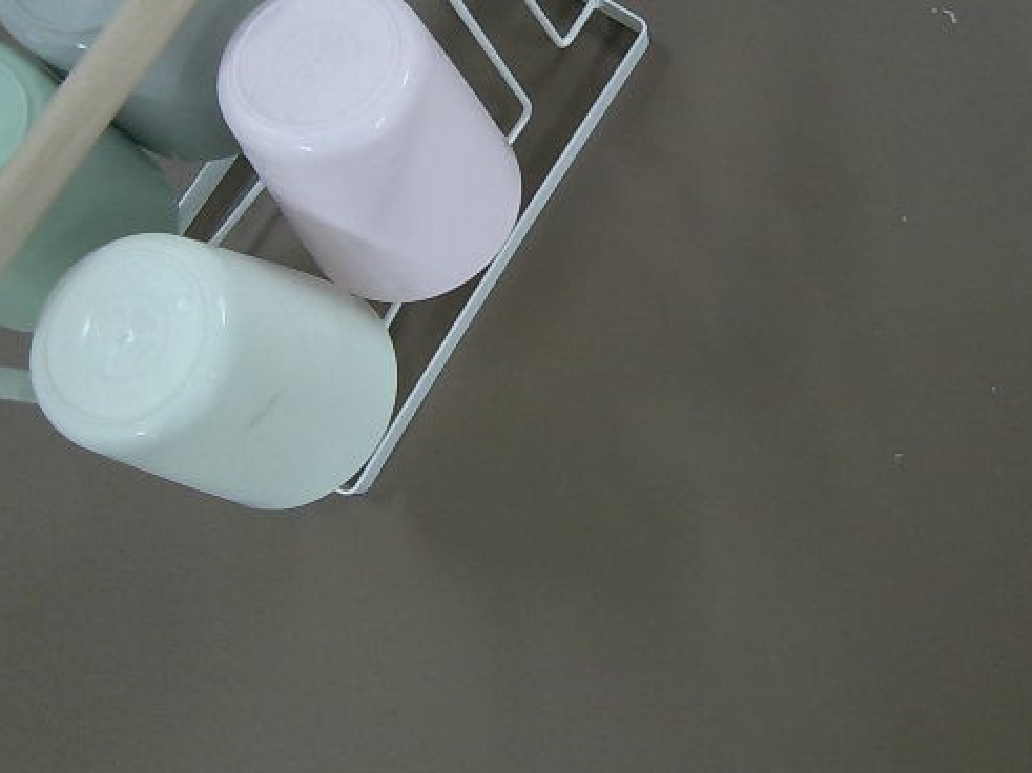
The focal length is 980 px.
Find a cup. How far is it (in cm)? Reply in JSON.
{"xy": [213, 368], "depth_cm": 24.3}
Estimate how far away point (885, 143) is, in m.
0.409
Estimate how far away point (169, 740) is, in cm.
38.0
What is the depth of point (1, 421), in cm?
40.9
